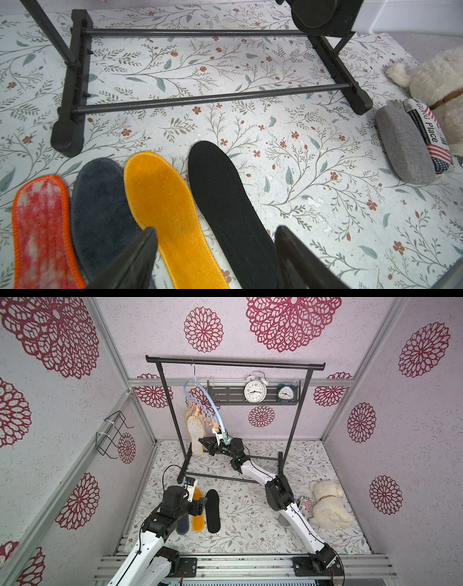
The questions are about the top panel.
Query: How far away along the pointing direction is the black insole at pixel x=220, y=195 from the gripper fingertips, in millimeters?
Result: 120 mm forward.
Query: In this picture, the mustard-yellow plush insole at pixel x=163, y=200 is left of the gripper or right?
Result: Left for the mustard-yellow plush insole at pixel x=163, y=200.
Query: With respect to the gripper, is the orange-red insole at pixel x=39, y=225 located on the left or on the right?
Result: From what I can see, left.
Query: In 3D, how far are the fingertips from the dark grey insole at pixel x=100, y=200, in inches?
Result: It's 8.0 in.
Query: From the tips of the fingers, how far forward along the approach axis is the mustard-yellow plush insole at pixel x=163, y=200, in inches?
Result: It's 4.2 in.
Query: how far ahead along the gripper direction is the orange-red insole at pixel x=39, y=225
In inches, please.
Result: That'd be 2.8 in.
